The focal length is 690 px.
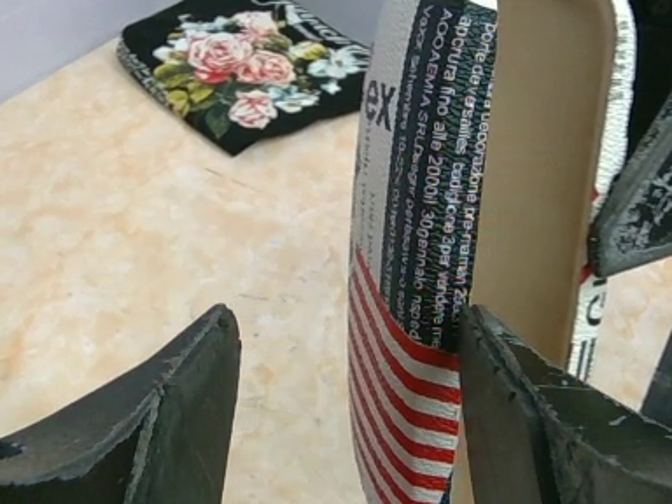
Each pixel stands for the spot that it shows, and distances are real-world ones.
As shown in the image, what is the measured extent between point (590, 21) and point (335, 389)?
1.494ft

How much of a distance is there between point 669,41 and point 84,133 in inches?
24.92

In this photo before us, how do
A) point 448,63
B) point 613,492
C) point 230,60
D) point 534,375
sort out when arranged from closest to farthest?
point 613,492
point 534,375
point 448,63
point 230,60

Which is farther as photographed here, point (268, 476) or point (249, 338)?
point (249, 338)

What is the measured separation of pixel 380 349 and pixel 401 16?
70 millimetres

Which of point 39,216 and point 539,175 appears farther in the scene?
point 39,216

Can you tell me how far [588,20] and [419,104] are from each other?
0.045 meters

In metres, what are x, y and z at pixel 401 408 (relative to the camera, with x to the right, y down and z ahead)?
(0.014, 0.034, 0.149)

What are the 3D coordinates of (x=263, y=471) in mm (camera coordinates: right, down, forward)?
(-54, 165, 517)

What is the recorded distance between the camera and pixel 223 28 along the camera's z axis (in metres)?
0.808

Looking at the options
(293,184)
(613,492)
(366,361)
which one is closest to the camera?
(613,492)

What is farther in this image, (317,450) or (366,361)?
(317,450)

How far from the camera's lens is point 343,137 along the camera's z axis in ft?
2.490

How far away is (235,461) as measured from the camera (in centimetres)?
52.1

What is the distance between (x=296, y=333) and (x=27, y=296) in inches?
9.21

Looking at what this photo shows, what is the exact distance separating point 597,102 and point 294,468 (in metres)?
0.431

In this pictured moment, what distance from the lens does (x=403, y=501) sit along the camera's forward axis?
15.5cm

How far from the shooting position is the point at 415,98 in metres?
0.134

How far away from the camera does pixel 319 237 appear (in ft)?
2.186

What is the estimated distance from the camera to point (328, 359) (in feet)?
1.912

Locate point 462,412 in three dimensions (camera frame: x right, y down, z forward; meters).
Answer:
(0.026, 0.033, 0.140)

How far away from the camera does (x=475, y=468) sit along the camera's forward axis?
0.414ft

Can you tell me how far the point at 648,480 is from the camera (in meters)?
0.056
